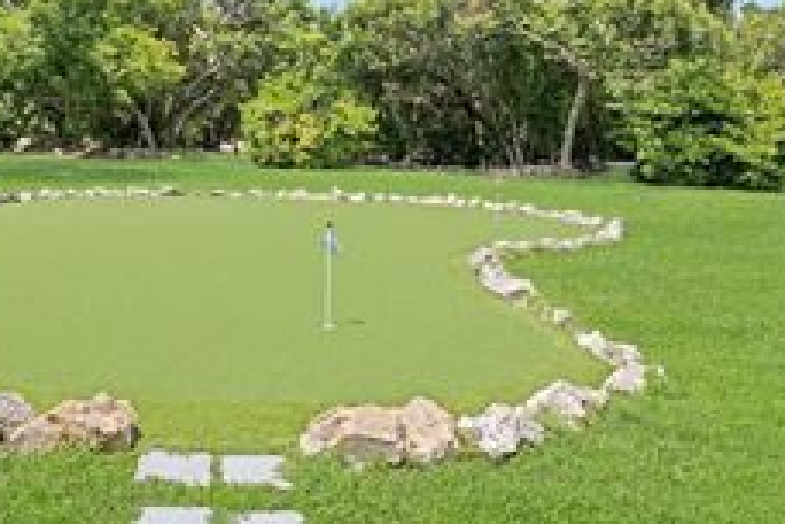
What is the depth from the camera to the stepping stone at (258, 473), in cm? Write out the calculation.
Edges: (220, 469), (283, 471)
Real span across the view ≈ 21.9 cm
Span in pixels = √((283 − 220)² + (471 − 469)²) = 63 px
Focal length ≈ 1110 px
Distance from the camera = focal length × real span / span in pixels = 1110 × 21.9 / 63 = 385.9 cm
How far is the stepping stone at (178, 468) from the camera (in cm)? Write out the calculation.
Edges: (137, 466), (212, 470)
Real span across the view ≈ 26.3 cm
Span in pixels = √((212 − 137)² + (470 − 466)²) = 75 px
Distance from the camera = focal length × real span / span in pixels = 1110 × 26.3 / 75 = 389.2 cm
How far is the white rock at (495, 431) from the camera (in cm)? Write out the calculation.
Edges: (458, 430), (545, 430)
Real span across the view ≈ 32.2 cm
Span in pixels = 545 − 458 = 87 px
Distance from the camera = focal length × real span / span in pixels = 1110 × 32.2 / 87 = 410.8 cm
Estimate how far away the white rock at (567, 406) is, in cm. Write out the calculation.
Edges: (531, 396), (598, 412)
Real span across the view ≈ 28.3 cm
Span in pixels = √((598 − 531)² + (412 − 396)²) = 69 px
Distance from the camera = focal length × real span / span in pixels = 1110 × 28.3 / 69 = 455.3 cm
